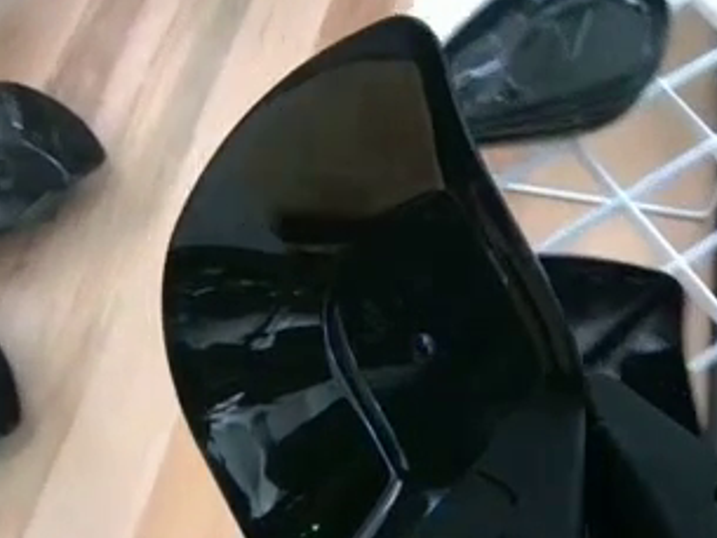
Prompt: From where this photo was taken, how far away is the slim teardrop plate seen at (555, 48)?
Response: ~21.4 centimeters

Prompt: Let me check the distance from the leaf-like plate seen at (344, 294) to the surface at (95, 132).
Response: ~34.3 centimeters

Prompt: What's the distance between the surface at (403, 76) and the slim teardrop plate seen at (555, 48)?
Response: ~11.4 centimeters

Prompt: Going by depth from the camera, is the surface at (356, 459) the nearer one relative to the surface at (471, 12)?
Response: yes

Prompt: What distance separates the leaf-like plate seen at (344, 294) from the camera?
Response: ~13.4 centimeters

